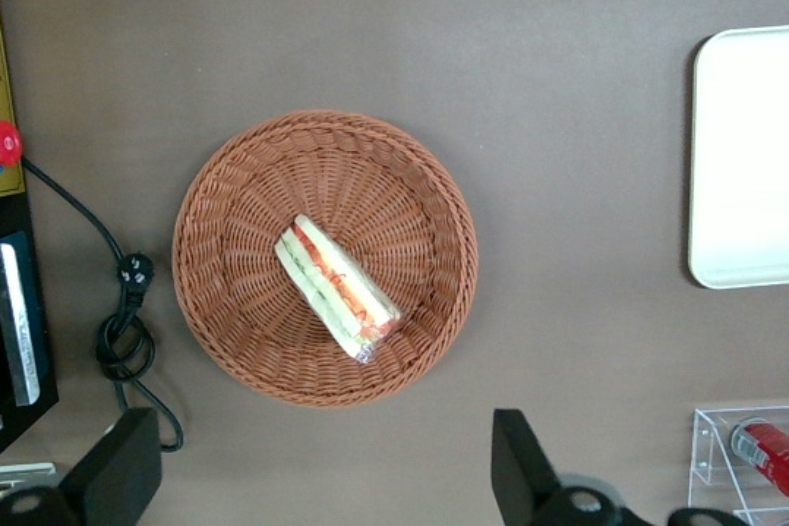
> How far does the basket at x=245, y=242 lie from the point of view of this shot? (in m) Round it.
approx. 0.58 metres
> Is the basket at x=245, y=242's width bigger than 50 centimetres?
no
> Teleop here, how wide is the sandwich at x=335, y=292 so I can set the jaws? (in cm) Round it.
approx. 6 centimetres
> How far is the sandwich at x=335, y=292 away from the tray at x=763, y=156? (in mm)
approx. 465 millimetres
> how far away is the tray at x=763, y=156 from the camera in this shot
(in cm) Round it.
approx. 59 centimetres
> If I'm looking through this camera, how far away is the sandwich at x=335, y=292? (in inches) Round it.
approx. 20 inches
